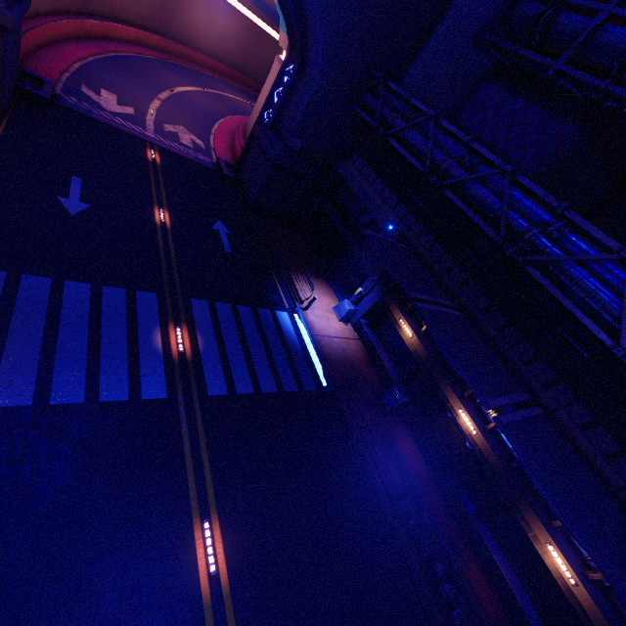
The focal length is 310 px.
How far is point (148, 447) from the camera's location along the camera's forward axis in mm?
8641

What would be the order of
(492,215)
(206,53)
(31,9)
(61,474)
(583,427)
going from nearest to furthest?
(61,474) < (583,427) < (492,215) < (31,9) < (206,53)

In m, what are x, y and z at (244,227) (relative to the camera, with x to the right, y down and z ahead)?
(-4.36, -5.42, 19.81)

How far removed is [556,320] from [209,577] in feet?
47.0

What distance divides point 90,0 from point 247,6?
24.4 meters

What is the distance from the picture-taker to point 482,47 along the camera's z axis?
17.3 meters

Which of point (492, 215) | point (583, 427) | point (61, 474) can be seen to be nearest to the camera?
point (61, 474)

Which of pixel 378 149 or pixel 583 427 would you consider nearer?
pixel 583 427

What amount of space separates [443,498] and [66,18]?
126 ft

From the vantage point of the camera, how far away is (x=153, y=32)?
34031mm

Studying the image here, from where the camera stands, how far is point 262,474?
9938 millimetres

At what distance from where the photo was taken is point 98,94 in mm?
20656

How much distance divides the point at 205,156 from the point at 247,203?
226 inches

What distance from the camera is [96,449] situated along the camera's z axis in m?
7.95

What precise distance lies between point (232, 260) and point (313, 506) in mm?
11994

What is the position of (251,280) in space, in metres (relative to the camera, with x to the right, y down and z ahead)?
(-3.23, -1.73, 16.55)

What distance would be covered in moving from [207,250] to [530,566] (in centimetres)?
1905

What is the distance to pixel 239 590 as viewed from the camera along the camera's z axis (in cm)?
770

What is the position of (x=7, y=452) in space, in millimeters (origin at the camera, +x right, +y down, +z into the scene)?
(-6844, 3121, 7008)

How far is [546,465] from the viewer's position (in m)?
8.28

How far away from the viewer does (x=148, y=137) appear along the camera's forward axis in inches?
804

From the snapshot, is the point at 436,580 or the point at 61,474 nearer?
the point at 61,474

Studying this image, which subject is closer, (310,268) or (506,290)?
(506,290)
